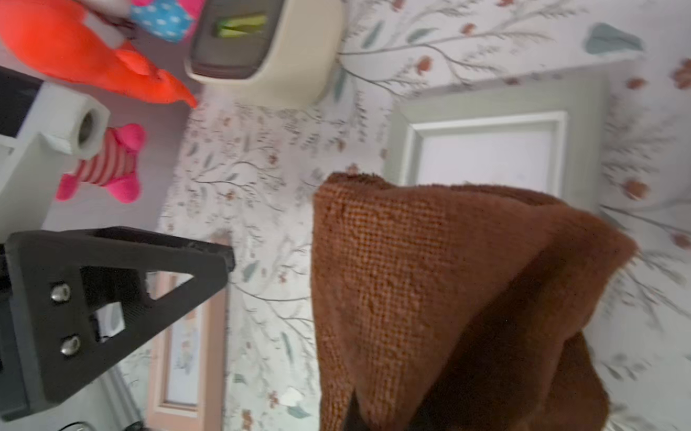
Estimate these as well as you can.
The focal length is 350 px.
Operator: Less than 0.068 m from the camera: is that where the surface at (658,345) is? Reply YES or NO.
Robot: NO
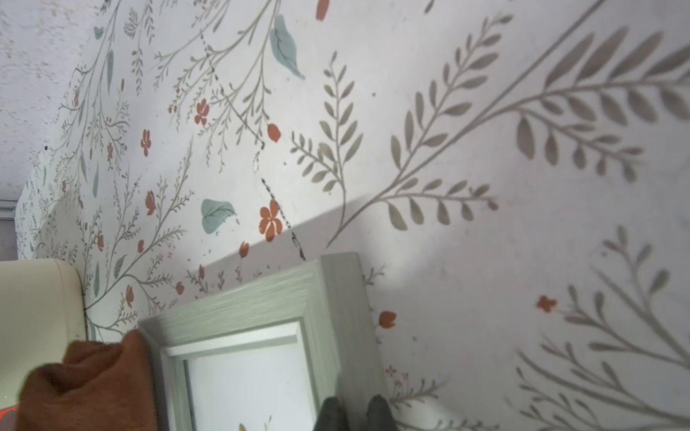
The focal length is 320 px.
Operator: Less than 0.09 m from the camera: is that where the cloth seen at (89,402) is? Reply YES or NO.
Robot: NO
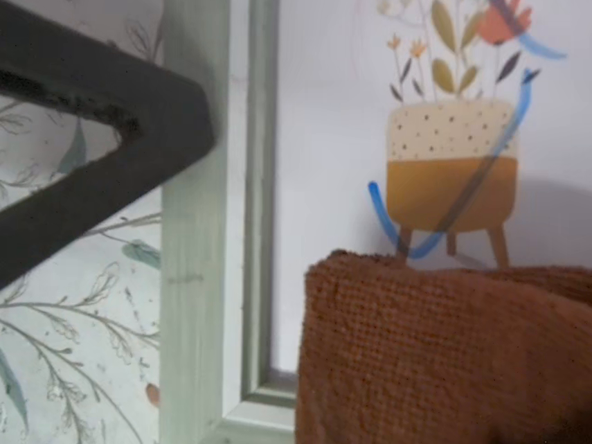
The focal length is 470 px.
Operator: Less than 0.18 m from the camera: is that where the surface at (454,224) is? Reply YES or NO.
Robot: YES
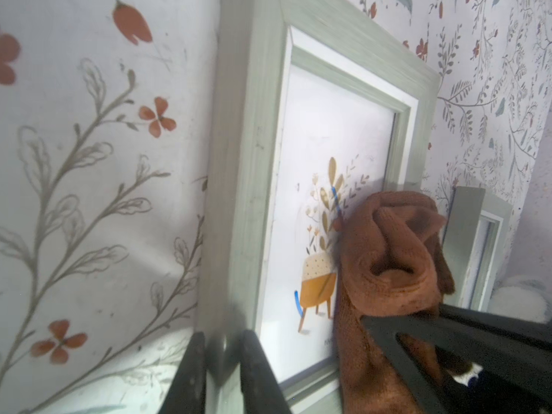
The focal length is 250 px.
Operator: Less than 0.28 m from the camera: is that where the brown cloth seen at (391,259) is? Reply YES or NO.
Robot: YES
